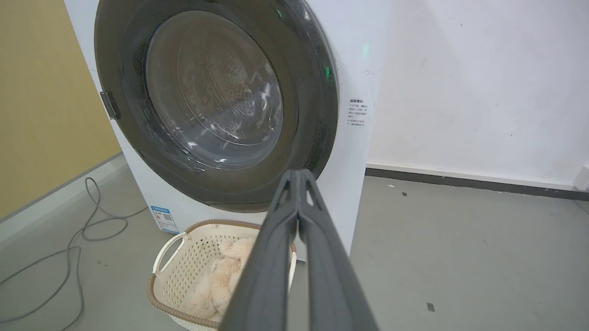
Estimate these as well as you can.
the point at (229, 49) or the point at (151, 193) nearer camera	point at (229, 49)
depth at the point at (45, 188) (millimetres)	862
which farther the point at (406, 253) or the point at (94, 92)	point at (94, 92)
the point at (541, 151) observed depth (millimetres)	808
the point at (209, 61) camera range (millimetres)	445
